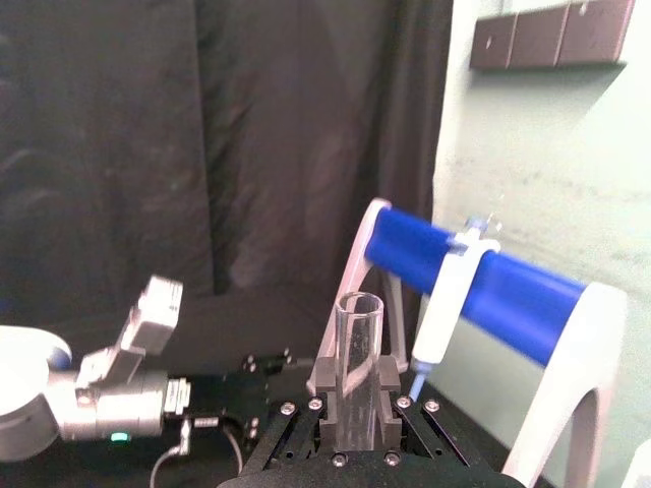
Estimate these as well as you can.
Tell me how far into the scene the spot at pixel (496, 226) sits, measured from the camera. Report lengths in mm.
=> 806 millimetres
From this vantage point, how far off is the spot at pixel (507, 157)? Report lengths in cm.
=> 76.6 centimetres
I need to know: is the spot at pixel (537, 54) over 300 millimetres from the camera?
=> Yes
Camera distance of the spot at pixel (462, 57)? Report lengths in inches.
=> 31.9 inches
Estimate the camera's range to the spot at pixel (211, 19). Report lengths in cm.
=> 63.6 centimetres
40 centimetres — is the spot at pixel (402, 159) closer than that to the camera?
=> No
